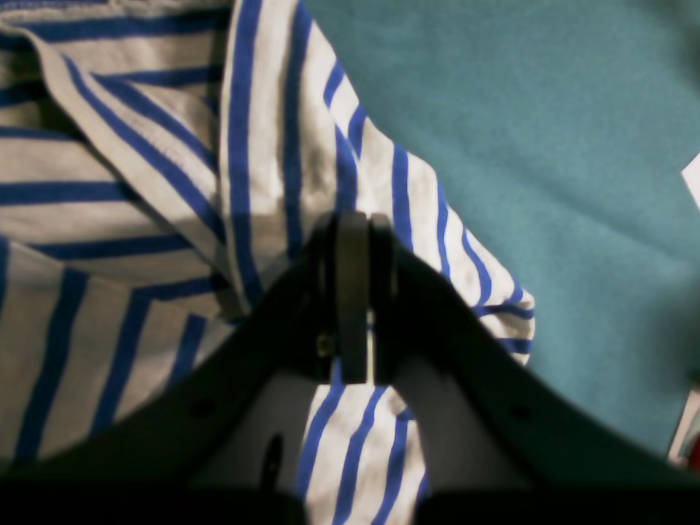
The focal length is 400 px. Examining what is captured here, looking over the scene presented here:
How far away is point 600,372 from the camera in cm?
20.0

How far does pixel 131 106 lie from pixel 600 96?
19.9 centimetres

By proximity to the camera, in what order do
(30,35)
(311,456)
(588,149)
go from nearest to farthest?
(30,35) < (311,456) < (588,149)

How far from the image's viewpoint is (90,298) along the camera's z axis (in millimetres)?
128

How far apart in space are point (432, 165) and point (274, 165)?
2.54 inches

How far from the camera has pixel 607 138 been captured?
0.189 meters

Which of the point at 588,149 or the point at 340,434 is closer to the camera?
the point at 340,434

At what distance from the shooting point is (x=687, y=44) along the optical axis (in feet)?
0.671

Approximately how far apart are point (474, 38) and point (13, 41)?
0.157 metres

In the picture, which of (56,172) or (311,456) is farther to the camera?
(311,456)

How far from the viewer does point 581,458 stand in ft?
0.159

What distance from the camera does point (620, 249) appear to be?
19.7 cm

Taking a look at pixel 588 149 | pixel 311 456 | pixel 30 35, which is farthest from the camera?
pixel 588 149

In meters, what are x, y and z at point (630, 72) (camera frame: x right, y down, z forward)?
(0.139, -0.094, 0.192)

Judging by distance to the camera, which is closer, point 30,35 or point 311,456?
point 30,35

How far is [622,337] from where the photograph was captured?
20.3cm

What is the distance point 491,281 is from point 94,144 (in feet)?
0.487

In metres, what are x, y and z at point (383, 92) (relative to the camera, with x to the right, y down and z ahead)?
(0.013, -0.065, 0.152)

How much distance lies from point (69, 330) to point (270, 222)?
0.233 feet

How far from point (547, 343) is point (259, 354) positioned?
0.162 meters

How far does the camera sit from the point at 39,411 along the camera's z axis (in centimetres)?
12.6

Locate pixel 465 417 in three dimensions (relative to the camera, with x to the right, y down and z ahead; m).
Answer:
(0.018, 0.024, 0.061)

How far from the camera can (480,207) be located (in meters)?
0.169
